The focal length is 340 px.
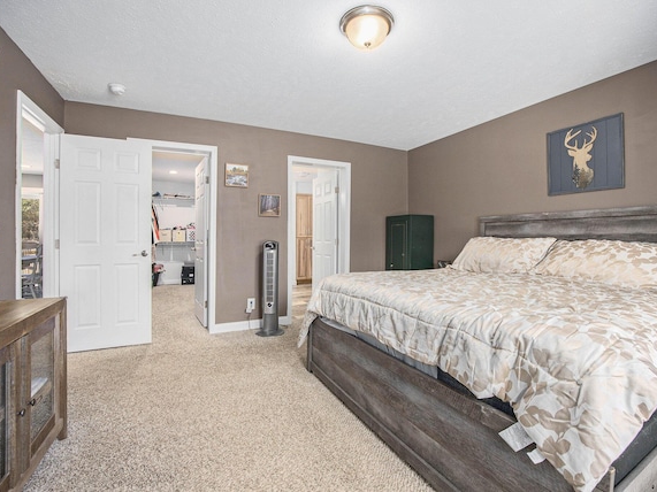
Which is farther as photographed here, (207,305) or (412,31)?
(207,305)

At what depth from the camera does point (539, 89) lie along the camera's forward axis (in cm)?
292

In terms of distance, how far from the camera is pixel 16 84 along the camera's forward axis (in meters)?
2.39

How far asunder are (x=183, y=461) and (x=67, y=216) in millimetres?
2638

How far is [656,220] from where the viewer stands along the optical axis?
241cm

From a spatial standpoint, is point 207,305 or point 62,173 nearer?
point 62,173

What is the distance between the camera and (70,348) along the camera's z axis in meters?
3.19

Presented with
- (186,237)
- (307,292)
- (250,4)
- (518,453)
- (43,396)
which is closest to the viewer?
(518,453)

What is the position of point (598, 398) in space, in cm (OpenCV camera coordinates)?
(72, 40, 87)

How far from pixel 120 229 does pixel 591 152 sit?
4383mm

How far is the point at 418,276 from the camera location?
8.35 feet

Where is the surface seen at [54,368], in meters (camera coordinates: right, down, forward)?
(-1.35, 0.61, 1.69)

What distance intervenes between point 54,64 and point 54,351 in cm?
227

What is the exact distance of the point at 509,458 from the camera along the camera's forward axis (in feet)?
3.64

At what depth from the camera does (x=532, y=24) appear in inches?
80.4

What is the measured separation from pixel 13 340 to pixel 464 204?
405 cm

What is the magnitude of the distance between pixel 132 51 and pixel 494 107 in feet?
10.5

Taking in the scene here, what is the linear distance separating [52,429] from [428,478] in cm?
178

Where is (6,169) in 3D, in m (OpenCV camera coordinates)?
(-2.14, -0.51, 2.29)

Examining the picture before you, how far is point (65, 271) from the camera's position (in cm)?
316

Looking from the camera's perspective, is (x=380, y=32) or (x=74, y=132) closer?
(x=380, y=32)

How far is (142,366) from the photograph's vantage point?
2.86 meters

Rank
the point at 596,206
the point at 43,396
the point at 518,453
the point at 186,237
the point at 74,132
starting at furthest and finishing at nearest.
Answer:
1. the point at 186,237
2. the point at 74,132
3. the point at 596,206
4. the point at 43,396
5. the point at 518,453
